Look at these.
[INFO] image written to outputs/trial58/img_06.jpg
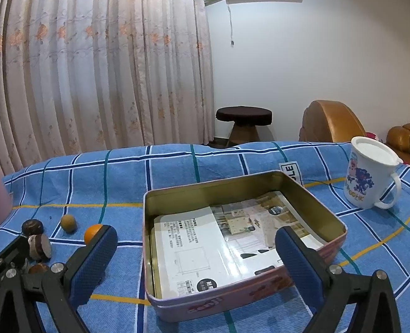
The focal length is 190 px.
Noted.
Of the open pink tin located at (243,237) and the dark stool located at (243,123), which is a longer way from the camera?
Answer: the dark stool
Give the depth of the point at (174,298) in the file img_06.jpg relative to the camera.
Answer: 108 mm
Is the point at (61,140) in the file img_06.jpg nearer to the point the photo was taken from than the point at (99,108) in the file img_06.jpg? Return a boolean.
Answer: true
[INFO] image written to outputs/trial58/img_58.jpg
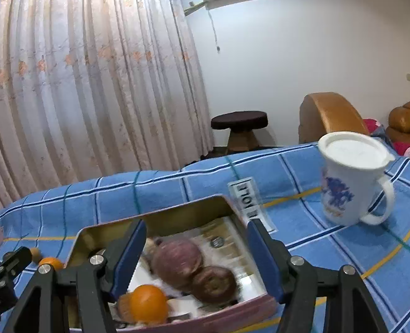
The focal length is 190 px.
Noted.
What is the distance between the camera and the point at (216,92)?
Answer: 2369 mm
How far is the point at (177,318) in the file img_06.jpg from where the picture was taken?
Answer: 120 mm
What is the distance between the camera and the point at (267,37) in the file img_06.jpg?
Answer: 1873 mm
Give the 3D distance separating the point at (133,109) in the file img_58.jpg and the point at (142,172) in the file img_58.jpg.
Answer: 1222 mm
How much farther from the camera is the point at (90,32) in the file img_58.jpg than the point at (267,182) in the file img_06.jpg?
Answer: 663 mm
